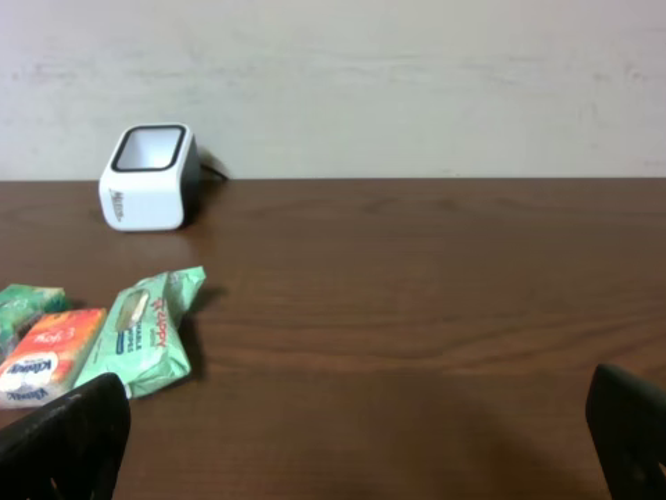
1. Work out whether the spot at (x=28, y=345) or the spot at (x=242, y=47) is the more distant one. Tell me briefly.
Looks like the spot at (x=242, y=47).
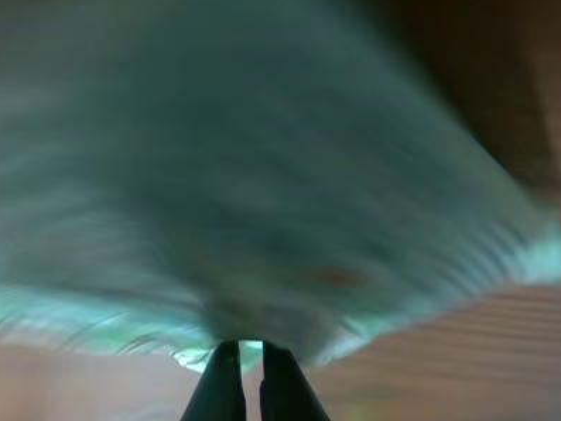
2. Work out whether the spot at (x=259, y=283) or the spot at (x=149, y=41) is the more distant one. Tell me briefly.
Looks like the spot at (x=259, y=283).
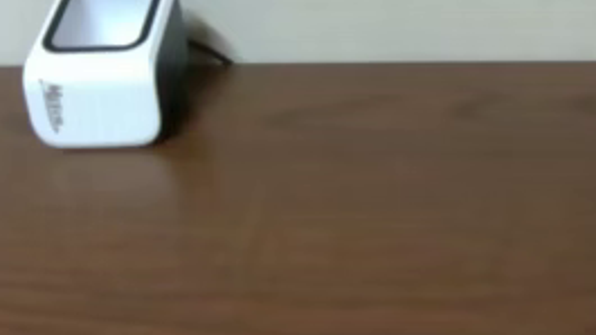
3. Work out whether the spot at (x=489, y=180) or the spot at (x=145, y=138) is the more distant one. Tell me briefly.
Looks like the spot at (x=145, y=138).
